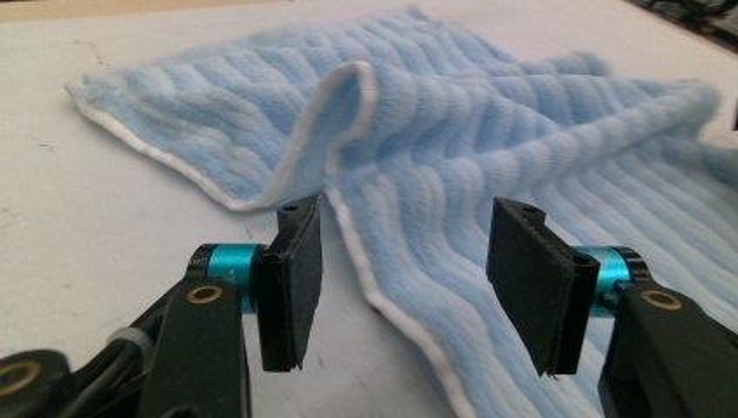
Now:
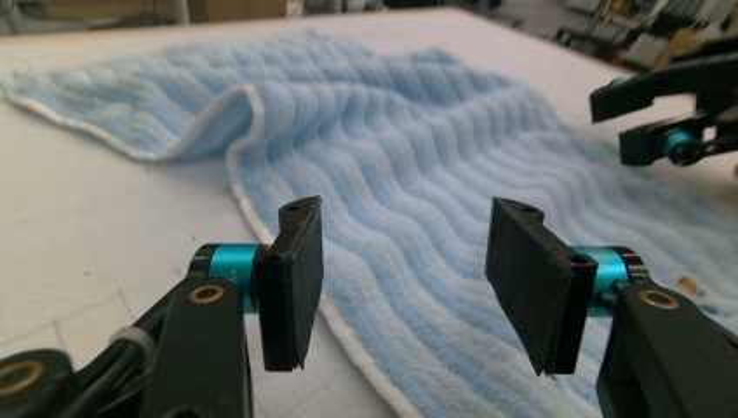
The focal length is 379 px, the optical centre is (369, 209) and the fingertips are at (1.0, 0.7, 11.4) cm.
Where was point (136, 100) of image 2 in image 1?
[234, 128]
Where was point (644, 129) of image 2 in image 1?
out of view
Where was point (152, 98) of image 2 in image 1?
[253, 127]
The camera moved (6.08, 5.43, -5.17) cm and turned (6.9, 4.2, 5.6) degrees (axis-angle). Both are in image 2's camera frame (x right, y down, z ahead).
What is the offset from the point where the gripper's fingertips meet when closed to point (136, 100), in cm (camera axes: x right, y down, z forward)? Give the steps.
Match in image 1: (234, 128)
Lens distortion: small
With the camera's turn undone = (234, 128) rotated by (-6.9, -4.2, -5.6) degrees = (199, 188)
Disparity in y = 188 − 100 = 88 px
Pixels from centre = 188 − 209 = -21 px
Depth = (focal length × move down − pixels from centre × move ahead) ÷ disparity = (379 × 5.43 − (-21) × (-5.17)) ÷ 88 = (2057.97 − 108.57) ÷ 88 = 1949.4 ÷ 88 = 22.2 cm
Right of the camera ≈ -13.8 cm
Down from the camera ≈ -6.5 cm
From the fingertips = (right, down, depth) − fingertips = (-13.8, -6.5, 22.2) − (1.0, 0.7, 11.4) = (-14.8, -7.2, 10.8) cm
Would closing now pinch that exact spot? no
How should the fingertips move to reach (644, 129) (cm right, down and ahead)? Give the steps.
Match in image 1: out of view, so can't triangulate
Depth ≈ 21.7 cm
Right of the camera ≈ 16.0 cm
Down from the camera ≈ -4.6 cm
From the fingertips = (right, down, depth) − fingertips = (16.0, -4.6, 21.7) − (1.0, 0.7, 11.4) = (15.0, -5.3, 10.3) cm
Would closing now pinch that exact spot? no
